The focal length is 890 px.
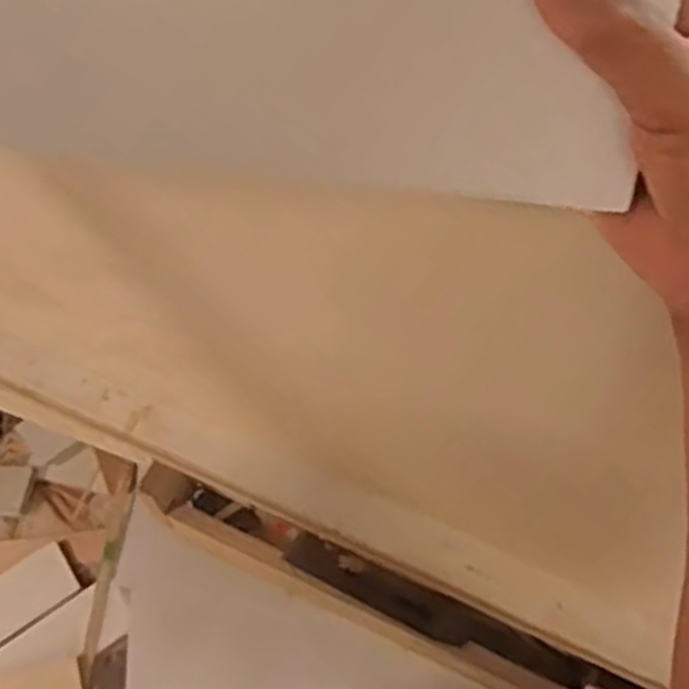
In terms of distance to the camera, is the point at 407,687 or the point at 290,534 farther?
the point at 407,687

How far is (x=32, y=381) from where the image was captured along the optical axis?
0.680 meters

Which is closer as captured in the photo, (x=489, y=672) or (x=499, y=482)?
(x=499, y=482)

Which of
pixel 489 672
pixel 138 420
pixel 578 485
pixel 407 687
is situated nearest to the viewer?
pixel 578 485

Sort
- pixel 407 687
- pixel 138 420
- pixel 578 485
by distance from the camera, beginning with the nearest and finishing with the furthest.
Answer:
pixel 578 485 < pixel 138 420 < pixel 407 687

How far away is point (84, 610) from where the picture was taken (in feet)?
4.306

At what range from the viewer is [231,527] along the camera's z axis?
844 mm

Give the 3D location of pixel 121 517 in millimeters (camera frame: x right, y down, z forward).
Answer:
(-343, 267, 1371)

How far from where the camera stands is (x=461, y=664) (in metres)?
0.802

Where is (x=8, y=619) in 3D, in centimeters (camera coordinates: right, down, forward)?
(-49.6, 40.8, 131.7)

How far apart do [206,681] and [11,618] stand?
309 mm

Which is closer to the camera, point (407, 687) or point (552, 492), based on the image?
point (552, 492)

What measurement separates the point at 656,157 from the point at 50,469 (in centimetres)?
132.3

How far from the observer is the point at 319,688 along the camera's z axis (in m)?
1.249

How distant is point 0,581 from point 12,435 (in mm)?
233

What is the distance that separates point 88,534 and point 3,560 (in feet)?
0.465

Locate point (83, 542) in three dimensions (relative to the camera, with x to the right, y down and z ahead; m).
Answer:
(-0.402, 0.306, 1.374)

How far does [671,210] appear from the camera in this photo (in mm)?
258

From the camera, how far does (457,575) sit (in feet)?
2.007

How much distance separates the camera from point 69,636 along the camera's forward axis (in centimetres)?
129.7

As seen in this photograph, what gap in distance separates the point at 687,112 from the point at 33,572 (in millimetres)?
1308

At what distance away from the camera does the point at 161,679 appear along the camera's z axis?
127.0 centimetres

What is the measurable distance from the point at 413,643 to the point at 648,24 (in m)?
0.688
